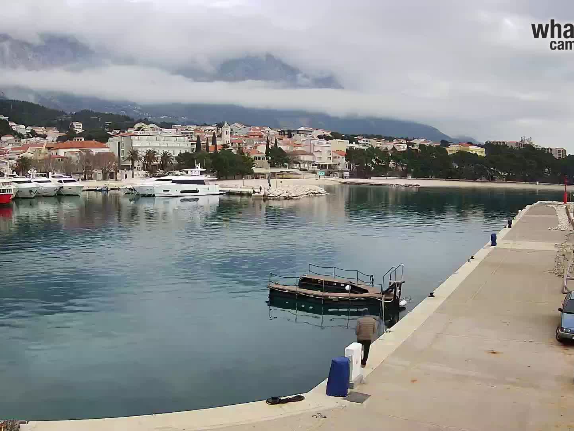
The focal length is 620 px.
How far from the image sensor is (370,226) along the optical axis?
47294 mm

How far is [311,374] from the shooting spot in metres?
14.7

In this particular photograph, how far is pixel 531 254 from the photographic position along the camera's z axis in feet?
92.9

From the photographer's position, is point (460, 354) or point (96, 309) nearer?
point (460, 354)

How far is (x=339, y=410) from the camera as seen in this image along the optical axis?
33.1ft

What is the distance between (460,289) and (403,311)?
1.96m

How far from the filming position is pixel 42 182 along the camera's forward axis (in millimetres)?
78169

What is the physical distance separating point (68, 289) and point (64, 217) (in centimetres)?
2963

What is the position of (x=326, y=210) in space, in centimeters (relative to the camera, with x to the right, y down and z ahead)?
(386, -49, 6194)

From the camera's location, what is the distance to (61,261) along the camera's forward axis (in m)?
29.5

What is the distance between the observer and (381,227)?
152ft

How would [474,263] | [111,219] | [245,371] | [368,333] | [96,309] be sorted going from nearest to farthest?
[368,333]
[245,371]
[96,309]
[474,263]
[111,219]

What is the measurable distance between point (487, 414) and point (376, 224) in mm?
38420

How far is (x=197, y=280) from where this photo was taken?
25.5 metres

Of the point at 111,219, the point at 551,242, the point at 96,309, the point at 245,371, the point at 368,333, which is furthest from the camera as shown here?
the point at 111,219

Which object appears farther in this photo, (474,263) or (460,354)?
(474,263)

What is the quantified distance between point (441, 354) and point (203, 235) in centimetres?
2851

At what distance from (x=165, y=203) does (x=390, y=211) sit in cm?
2528

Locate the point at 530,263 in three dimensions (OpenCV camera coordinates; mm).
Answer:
(9867, 1937, 25891)

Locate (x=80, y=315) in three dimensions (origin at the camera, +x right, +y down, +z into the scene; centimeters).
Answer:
(-655, 316, 1950)

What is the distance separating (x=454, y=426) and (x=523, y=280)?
1359 centimetres

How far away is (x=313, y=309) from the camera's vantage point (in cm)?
2117

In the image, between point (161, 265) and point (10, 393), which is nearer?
point (10, 393)
